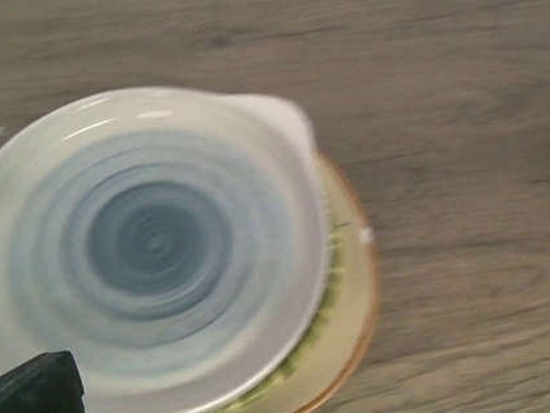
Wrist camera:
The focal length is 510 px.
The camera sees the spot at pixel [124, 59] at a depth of 16 in.
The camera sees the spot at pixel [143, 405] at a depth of 9 in.
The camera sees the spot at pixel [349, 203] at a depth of 12 in.
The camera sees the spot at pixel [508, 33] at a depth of 17 in.
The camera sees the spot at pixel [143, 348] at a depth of 10 in.
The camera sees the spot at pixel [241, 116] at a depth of 12 in.
